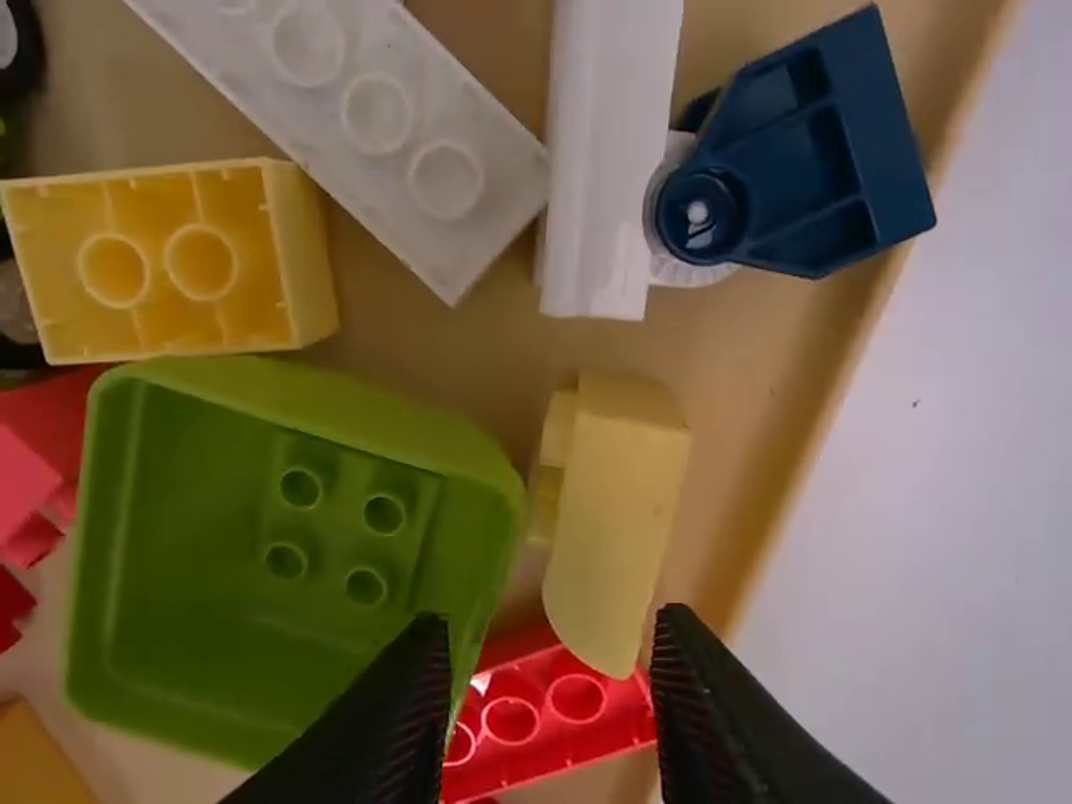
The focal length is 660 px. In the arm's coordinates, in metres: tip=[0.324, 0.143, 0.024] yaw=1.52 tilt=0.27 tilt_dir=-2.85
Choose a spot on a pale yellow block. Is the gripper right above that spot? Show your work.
Pale yellow block: pixel (618, 501)
Where the gripper would land: (563, 582)
Error right in the picture: about 0.009 m
Error up in the picture: about 0.015 m
Picture right, in the arm's axes = (cos(yaw), sin(yaw)) = (cos(1.52), sin(1.52)) = (0.051, 0.999)
Picture up, in the arm's axes = (-sin(yaw), cos(yaw)) = (-0.999, 0.051)
Move = error right * picture right + error up * picture up = 0.009 * (0.051, 0.999) + 0.015 * (-0.999, 0.051) = (-0.015, 0.010) m
New position = tip + move = (0.324, 0.143) + (-0.015, 0.010) = (0.309, 0.153) m
Length of the move = sqrt((-0.015)^2 + 0.010^2) = 0.018 m
Lined up (within 0.02 m)? 0.018 < 0.02, so yes
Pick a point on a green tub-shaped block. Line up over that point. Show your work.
Green tub-shaped block: pixel (253, 553)
Where the gripper would land: (563, 582)
Error right in the picture: about -0.062 m
Error up in the picture: about -0.001 m
Picture right, in the arm's axes = (cos(yaw), sin(yaw)) = (cos(1.52), sin(1.52)) = (0.051, 0.999)
Picture up, in the arm's axes = (-sin(yaw), cos(yaw)) = (-0.999, 0.051)
Move = error right * picture right + error up * picture up = -0.062 * (0.051, 0.999) + (-0.001) * (-0.999, 0.051) = (-0.002, -0.062) m
New position = tip + move = (0.324, 0.143) + (-0.002, -0.062) = (0.322, 0.081) m
Length of the move = sqrt((-0.002)^2 + (-0.062)^2) = 0.062 m
Lined up to begin with (within 0.02 m)? 0.062 >= 0.02, so no
